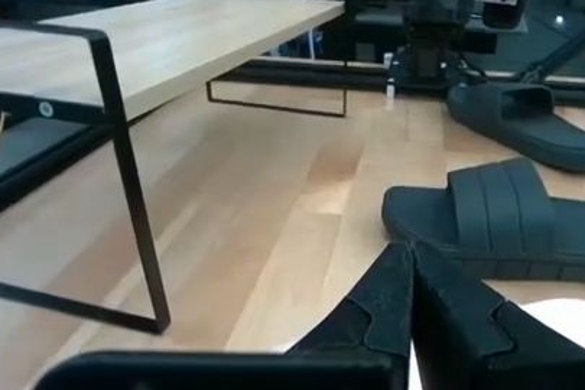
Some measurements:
Q: To approach the black slide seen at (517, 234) from its side facing away from the gripper, should you come in from the right or left, in the camera's view?
(A) left
(B) right
A: (B)
Q: Measuring the gap starting at the gripper and ending at the black slide, which direction would the ruler point, from the camera's view, left or right?
(A) right
(B) left
A: (A)
